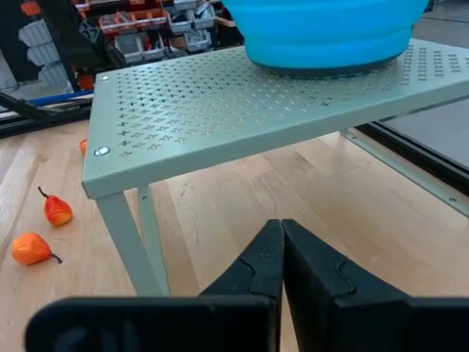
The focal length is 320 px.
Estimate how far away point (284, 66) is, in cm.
24.8
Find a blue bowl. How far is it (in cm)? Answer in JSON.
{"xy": [307, 34], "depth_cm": 22.0}
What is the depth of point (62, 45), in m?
0.56
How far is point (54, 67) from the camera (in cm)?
243.9
